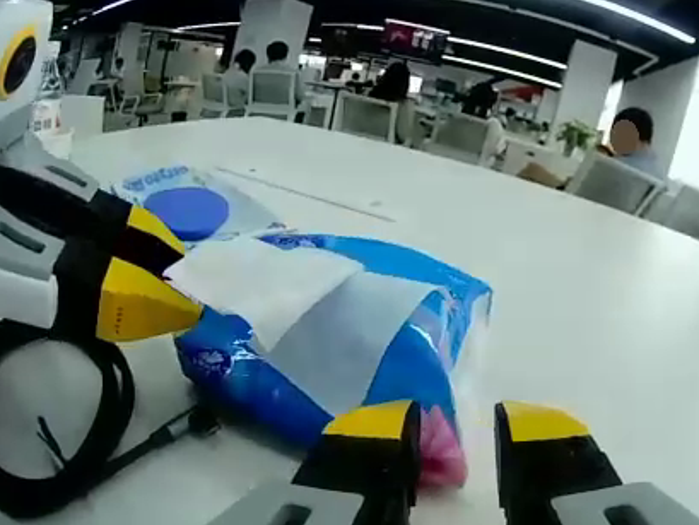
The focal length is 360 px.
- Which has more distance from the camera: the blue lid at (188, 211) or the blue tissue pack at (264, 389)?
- The blue lid.
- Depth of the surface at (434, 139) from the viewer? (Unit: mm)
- Approx. 3053mm.
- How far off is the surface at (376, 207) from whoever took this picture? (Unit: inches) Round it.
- Approx. 18in.
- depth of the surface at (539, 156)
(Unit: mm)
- Approx. 2875mm.
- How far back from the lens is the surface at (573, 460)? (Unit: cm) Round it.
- Approx. 6cm.
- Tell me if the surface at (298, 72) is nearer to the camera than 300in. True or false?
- True.
